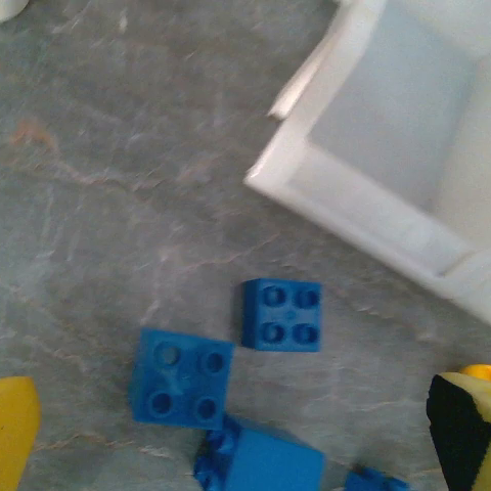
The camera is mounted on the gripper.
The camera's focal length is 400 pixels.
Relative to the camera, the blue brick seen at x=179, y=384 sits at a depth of 142 mm.
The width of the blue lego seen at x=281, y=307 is 35 mm.
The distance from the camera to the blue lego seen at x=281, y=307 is 179 mm.
